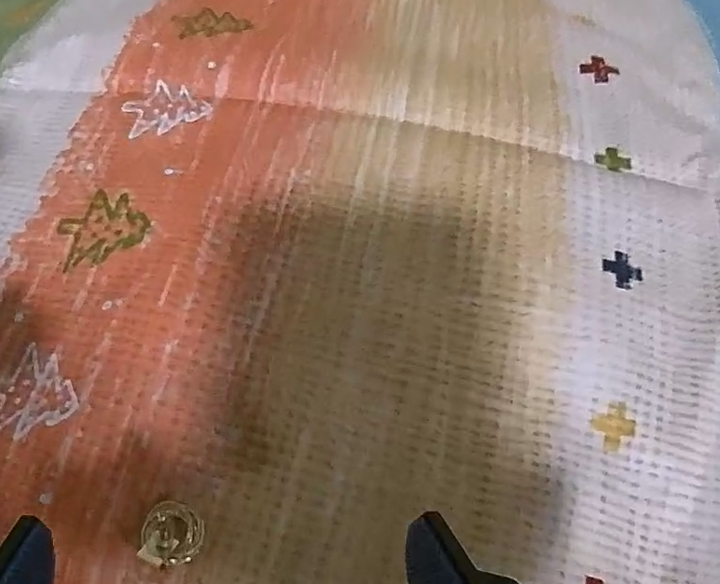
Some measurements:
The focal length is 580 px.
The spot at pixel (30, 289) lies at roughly 0.187m from the camera.
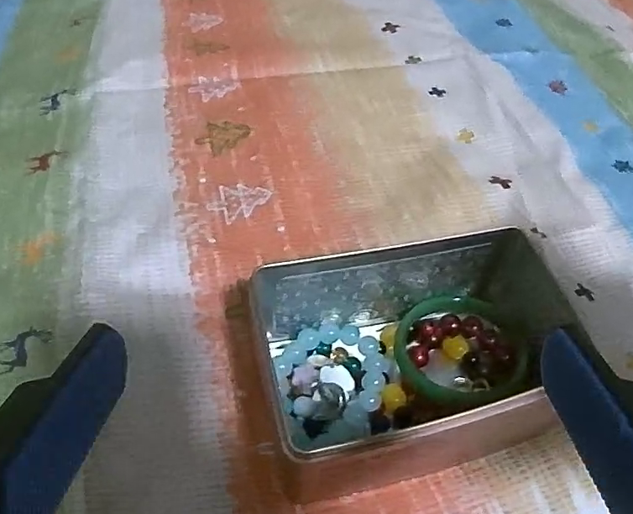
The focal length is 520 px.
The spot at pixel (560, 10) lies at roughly 0.572m from the camera.
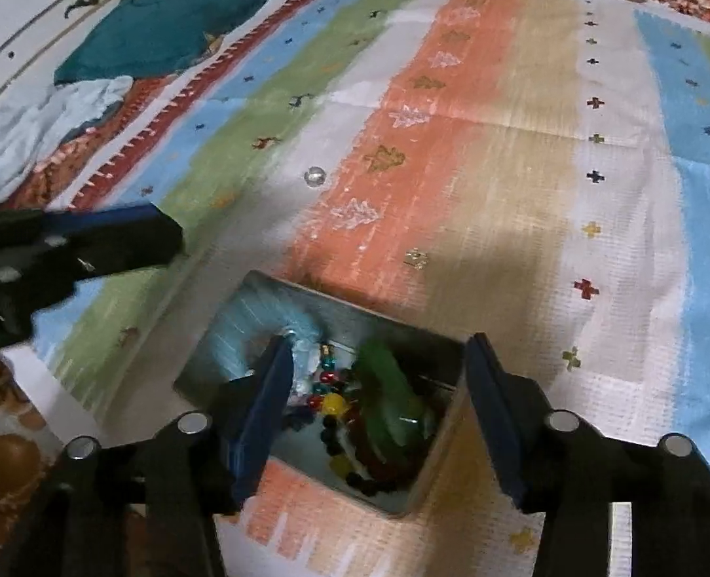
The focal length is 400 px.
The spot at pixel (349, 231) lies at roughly 0.319m from the camera.
